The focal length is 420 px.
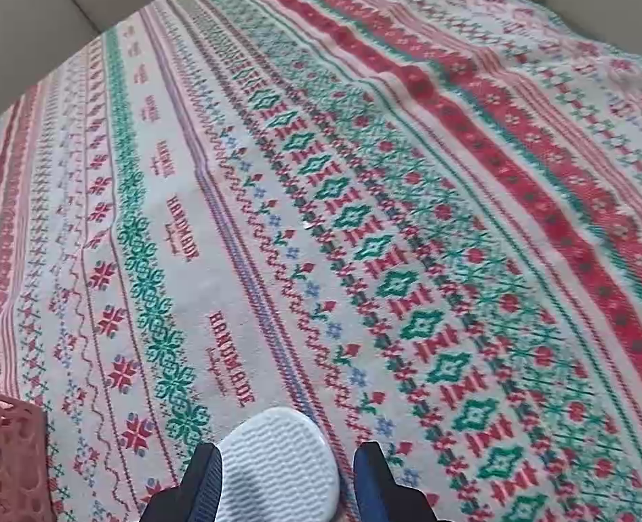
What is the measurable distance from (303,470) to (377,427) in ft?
0.092

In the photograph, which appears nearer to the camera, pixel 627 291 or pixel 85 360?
pixel 627 291

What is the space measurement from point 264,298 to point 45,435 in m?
0.127

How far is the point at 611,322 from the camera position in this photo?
0.408ft

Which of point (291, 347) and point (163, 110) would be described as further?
point (163, 110)

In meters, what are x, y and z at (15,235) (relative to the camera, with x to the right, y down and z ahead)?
(-0.227, -0.032, 0.254)

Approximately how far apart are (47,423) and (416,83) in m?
0.251

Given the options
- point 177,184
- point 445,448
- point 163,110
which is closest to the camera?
point 445,448

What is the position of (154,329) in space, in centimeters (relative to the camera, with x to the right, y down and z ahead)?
(-7.1, 2.8, 16.6)

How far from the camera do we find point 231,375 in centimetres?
14.9

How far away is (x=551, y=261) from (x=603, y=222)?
0.035 m

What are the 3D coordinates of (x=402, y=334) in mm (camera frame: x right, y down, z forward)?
(28, 25, 142)

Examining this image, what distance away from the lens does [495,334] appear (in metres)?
0.134

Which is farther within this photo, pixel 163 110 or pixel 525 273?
pixel 163 110

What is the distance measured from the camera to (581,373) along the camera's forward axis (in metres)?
0.119

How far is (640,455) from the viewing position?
99 millimetres

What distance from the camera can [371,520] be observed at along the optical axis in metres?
0.084

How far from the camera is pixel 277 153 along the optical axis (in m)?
0.198

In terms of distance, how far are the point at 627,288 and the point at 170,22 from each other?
0.438 m

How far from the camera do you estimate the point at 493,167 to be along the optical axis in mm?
168

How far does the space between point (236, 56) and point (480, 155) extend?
19.6 cm

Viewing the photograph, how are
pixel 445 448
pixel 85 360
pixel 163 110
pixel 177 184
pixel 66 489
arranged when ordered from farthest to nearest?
pixel 163 110 > pixel 177 184 > pixel 85 360 > pixel 66 489 > pixel 445 448

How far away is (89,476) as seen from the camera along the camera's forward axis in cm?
13.9
